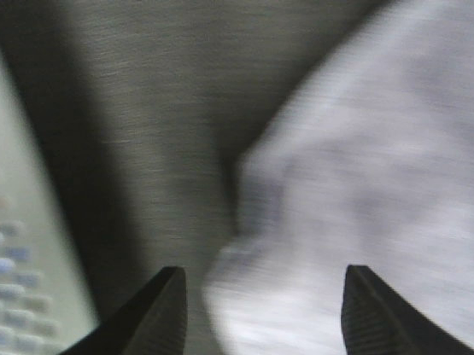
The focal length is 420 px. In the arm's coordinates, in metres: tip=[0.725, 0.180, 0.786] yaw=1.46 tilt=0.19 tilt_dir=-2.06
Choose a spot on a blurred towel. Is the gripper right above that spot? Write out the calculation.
Blurred towel: pixel (400, 171)
Spot straight below the gripper: (285, 223)
Gap right in the picture: about 0.043 m
Gap up in the picture: about 0.026 m
Picture right, in the arm's axes = (cos(yaw), sin(yaw)) = (cos(1.46), sin(1.46)) = (0.111, 0.994)
Picture up, in the arm's axes = (-sin(yaw), cos(yaw)) = (-0.994, 0.111)
Move = gap right * picture right + gap up * picture up = 0.043 * (0.111, 0.994) + 0.026 * (-0.994, 0.111) = (-0.021, 0.046) m
Goal = tip + move = (0.725, 0.180) + (-0.021, 0.046) = (0.704, 0.226) m
Length of the move = sqrt((-0.021)^2 + 0.046^2) = 0.051 m
Lined up (within 0.02 m)? 0.051 >= 0.02, so no
